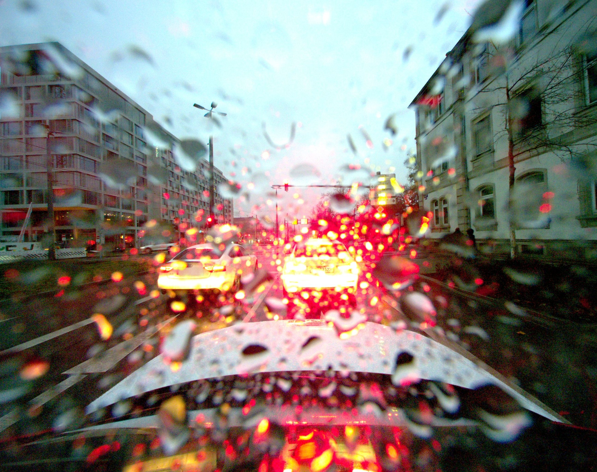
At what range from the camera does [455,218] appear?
46.6 ft

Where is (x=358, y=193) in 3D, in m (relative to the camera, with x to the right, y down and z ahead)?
(4.14, -3.04, 16.56)

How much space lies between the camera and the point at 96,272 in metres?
10.5

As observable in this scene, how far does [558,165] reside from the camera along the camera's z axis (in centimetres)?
843

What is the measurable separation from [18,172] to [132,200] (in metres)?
16.7

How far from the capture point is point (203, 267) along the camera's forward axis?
17.3 ft

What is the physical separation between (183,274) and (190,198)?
78978 millimetres

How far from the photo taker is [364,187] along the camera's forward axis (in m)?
16.4

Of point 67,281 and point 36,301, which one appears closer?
point 36,301

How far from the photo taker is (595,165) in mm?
7579

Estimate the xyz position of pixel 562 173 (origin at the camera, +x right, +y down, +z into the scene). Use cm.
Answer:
(969, -223, 833)

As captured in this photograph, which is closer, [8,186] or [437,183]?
[437,183]

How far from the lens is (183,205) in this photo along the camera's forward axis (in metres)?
70.9

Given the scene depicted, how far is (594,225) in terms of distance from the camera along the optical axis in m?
7.47

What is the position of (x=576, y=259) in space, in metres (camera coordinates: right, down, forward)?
(9.75, 0.87, 7.95)

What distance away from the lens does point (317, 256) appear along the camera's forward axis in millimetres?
5000

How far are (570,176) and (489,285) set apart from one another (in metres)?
6.49

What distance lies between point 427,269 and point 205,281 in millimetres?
8239

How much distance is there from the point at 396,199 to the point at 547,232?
7978 millimetres

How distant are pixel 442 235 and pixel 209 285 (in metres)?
15.9

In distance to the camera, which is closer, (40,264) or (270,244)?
(40,264)

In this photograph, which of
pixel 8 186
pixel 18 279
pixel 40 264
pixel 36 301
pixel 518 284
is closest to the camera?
pixel 518 284

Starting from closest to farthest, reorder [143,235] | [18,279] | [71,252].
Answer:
[18,279] → [71,252] → [143,235]
